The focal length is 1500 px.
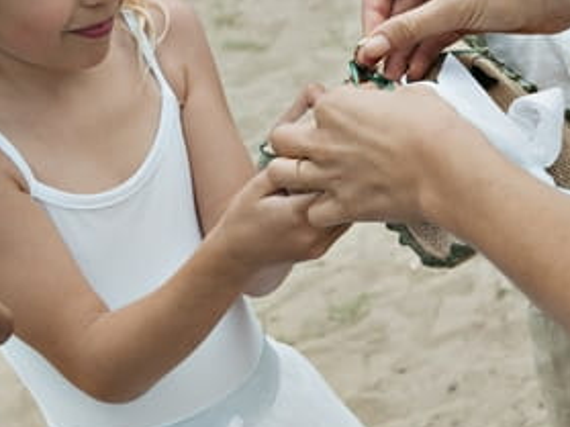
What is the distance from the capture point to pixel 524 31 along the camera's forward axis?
7.77ft

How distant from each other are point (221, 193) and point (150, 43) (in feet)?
0.95

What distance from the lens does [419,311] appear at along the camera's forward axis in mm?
4399

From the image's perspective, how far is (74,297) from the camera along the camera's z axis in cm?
227

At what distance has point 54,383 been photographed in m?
2.44

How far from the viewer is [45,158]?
236 cm

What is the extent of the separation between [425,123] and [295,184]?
327 mm

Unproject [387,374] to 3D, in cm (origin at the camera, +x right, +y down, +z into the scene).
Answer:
(28, 45, 417)

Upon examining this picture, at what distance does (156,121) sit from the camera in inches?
97.4

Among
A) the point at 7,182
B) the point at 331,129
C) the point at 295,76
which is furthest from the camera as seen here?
the point at 295,76

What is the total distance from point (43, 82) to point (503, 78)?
0.74m

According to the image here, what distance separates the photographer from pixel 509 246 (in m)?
1.58

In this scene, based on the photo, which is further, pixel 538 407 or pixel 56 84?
pixel 538 407

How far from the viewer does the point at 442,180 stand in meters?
1.72

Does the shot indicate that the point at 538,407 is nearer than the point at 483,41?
No

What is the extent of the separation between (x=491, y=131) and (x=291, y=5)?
15.2 feet

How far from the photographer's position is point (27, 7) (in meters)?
2.27

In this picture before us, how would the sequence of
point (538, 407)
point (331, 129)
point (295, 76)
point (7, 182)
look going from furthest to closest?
1. point (295, 76)
2. point (538, 407)
3. point (7, 182)
4. point (331, 129)

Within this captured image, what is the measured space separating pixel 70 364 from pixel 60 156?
0.33 metres

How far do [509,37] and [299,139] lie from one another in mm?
714

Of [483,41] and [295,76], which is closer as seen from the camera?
[483,41]

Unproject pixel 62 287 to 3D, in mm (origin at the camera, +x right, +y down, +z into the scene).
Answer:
(-334, 110, 2263)

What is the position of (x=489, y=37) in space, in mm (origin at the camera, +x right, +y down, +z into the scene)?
(353, -304, 2584)
